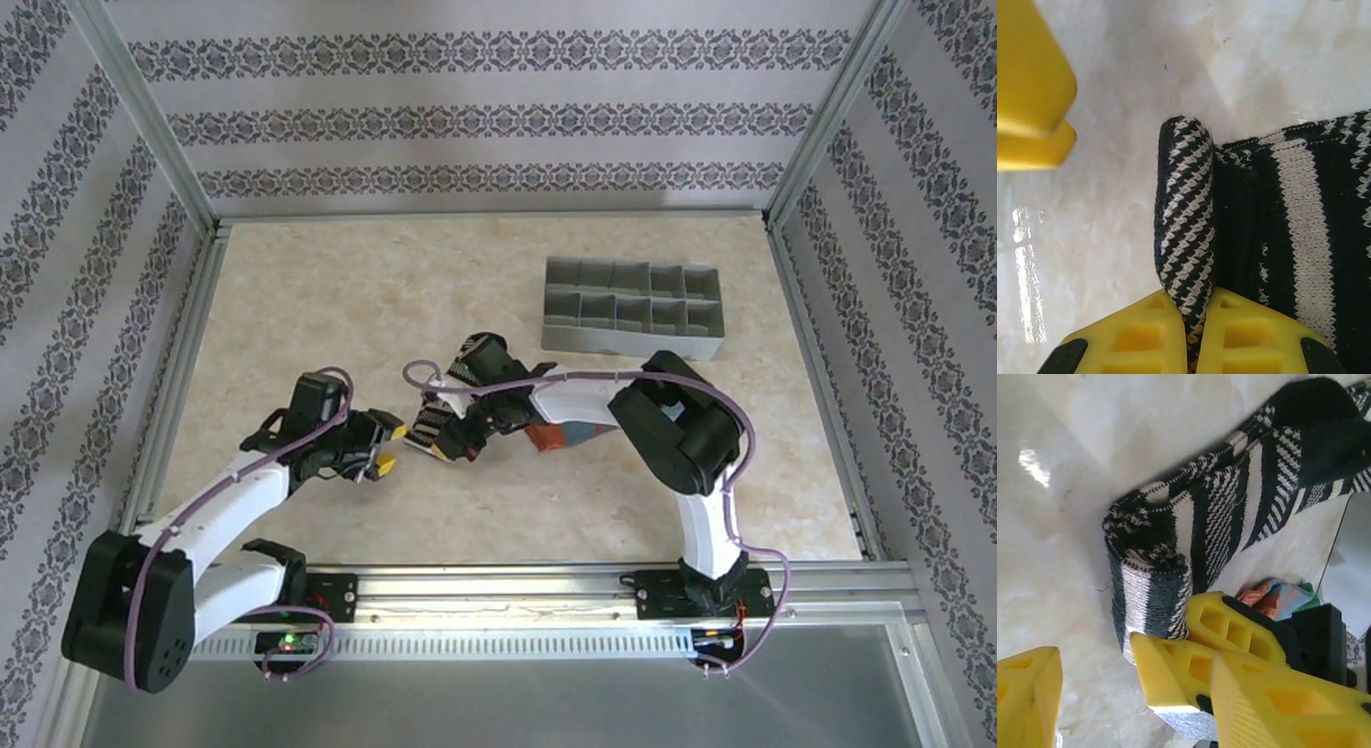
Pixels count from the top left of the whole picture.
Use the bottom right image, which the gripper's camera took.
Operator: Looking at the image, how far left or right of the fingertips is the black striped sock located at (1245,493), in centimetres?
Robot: That's 5.0 centimetres to the right.
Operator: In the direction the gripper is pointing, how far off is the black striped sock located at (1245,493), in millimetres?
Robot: 84 millimetres forward.
